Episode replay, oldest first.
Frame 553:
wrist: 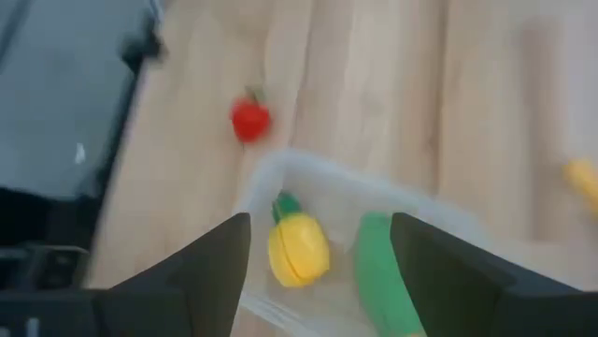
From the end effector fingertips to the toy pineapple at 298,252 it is 13.3 centimetres.
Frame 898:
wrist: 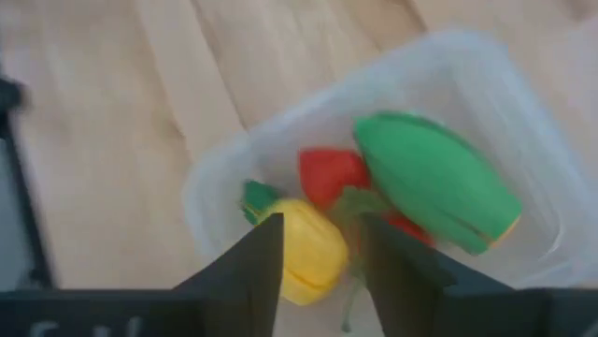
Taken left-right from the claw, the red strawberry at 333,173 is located 0.9 centimetres right.
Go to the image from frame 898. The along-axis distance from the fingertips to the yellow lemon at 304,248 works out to 3.3 centimetres.
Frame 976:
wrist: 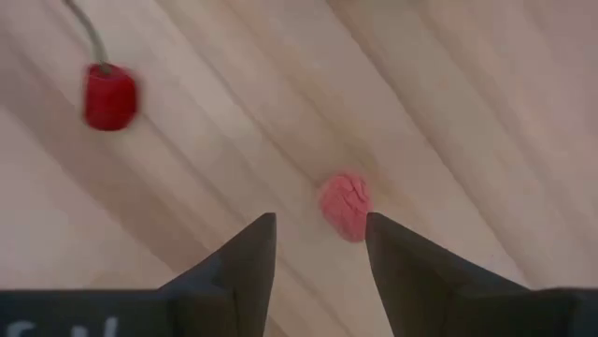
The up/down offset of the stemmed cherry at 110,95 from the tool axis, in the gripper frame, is 4.0 centimetres up.
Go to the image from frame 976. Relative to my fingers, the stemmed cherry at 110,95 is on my left.
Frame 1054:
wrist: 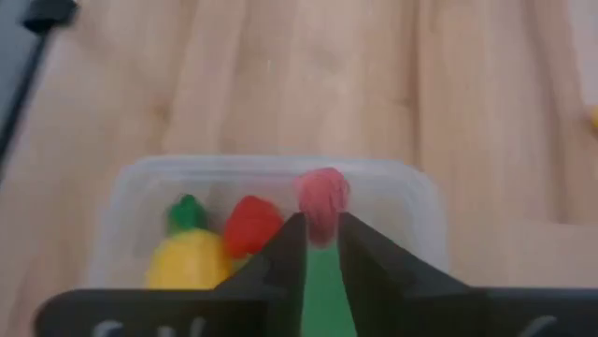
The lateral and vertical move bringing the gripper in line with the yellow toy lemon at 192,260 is 6.4 centimetres left and 4.1 centimetres down.
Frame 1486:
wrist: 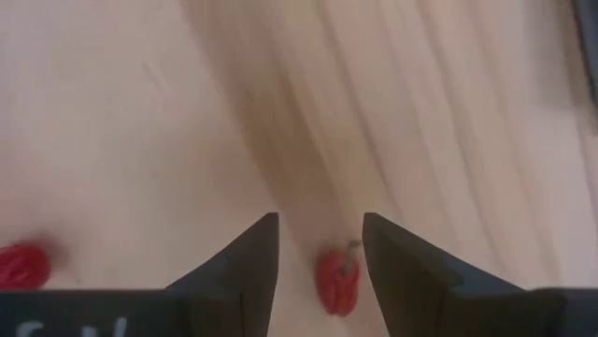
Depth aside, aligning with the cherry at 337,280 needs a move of 0.9 centimetres right and 4.2 centimetres down.
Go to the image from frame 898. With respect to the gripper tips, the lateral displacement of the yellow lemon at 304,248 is 0.7 centimetres left.
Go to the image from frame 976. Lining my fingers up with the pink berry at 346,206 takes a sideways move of 1.3 centimetres right.
